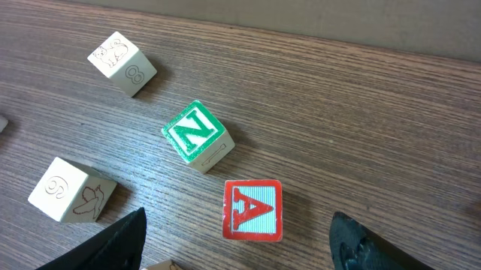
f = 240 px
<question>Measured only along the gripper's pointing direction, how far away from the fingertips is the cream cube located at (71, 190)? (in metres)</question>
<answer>0.044</answer>
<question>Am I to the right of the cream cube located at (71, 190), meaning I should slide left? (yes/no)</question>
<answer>Yes.</answer>
